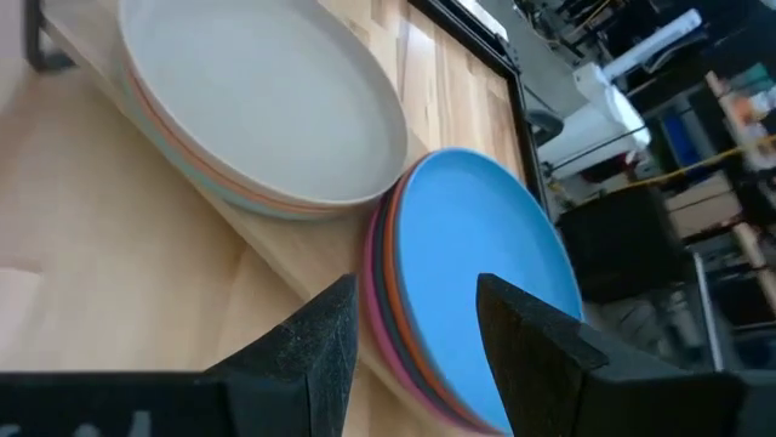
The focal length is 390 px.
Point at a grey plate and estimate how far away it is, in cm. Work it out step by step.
Pixel: (262, 98)
Edges: (120, 109), (401, 109)
Size in the image = 401 - 120 = 281 px
Real size ≈ 18.2 cm
Depth = focal length * real size / size in the image = 390 * 18.2 / 281 = 25.3 cm
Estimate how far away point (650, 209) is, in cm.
191.2
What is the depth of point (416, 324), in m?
0.209
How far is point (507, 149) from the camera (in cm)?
56.8
